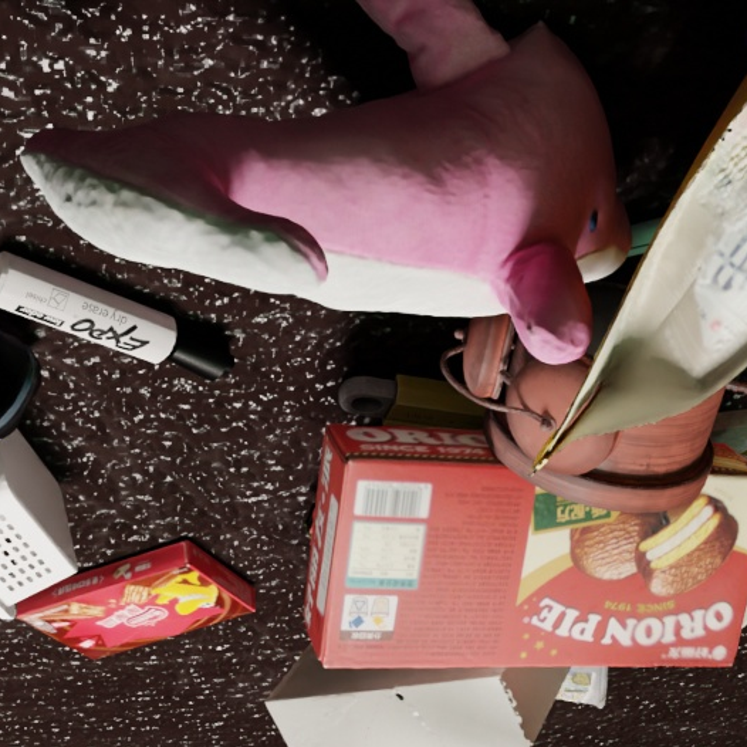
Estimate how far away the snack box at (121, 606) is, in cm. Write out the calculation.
Opposite edges: (39, 631), (232, 571)
Physical size ≈ 13.8 cm
Size in the image = √((232 - 39)² + (631 - 571)²) = 202 px
Focal length ≈ 1300 px
Depth = focal length · physical size / size in the image = 1300 · 13.8 / 202 = 88.8 cm
